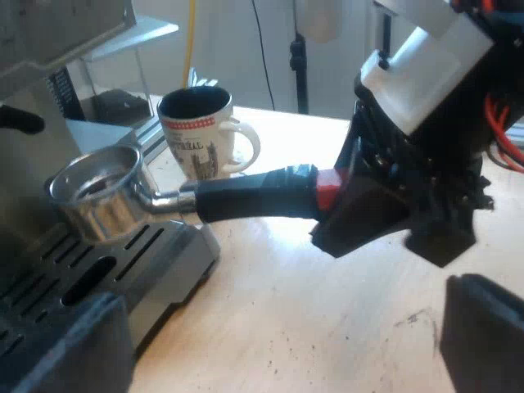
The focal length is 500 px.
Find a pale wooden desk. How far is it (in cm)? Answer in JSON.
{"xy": [311, 311], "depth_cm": 41.8}
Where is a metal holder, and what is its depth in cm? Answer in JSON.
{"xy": [246, 196], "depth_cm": 29.0}
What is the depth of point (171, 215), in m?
0.311
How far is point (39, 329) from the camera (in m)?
0.354
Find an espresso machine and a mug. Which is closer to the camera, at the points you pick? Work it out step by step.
Espresso machine: at (82, 278), depth ~ 39.3 cm
Mug: at (201, 135), depth ~ 50.6 cm
Comparison: 39.3 < 50.6
Closer: espresso machine
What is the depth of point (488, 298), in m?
0.100
